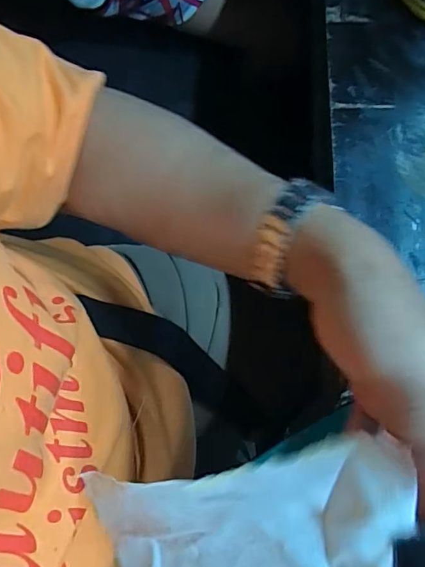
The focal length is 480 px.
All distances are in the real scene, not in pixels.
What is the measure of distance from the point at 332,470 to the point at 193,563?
11.8 cm

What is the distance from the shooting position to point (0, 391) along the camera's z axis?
0.20 m

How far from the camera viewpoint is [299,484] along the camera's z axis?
0.17m

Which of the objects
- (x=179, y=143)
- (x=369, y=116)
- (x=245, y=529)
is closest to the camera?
(x=245, y=529)

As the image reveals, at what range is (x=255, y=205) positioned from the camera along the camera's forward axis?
0.756ft

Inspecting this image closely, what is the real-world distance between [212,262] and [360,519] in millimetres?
155

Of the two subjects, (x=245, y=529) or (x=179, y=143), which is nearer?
(x=245, y=529)

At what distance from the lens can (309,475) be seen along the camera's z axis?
17.0cm

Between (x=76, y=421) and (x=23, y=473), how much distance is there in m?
0.05

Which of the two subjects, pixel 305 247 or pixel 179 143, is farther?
pixel 179 143

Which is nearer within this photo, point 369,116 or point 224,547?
point 224,547

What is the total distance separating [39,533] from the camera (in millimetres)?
232

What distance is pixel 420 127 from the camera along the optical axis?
36.1 cm

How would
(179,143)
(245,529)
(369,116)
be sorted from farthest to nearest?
(369,116), (179,143), (245,529)

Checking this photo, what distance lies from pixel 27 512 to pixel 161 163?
7.34 inches

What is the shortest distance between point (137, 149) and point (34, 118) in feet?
0.17

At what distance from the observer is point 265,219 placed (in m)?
0.23

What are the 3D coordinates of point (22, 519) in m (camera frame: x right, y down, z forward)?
(-0.086, 0.110, 0.230)

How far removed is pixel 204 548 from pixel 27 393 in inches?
4.24

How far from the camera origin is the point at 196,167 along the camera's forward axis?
260 millimetres

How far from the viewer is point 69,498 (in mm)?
248

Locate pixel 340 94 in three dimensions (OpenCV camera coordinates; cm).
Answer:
(10.4, -14.9, 37.3)

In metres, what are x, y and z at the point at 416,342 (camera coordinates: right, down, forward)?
(0.074, 0.021, 0.163)
